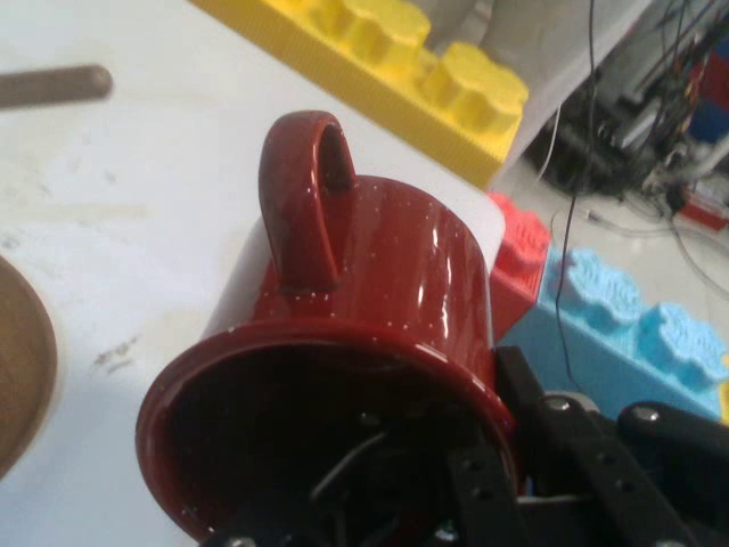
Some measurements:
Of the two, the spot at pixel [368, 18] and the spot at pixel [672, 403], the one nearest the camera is the spot at pixel [368, 18].
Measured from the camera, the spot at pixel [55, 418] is 28.4 centimetres away.
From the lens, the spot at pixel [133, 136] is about 41.8 centimetres away.
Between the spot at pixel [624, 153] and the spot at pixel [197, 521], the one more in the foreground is the spot at pixel [197, 521].
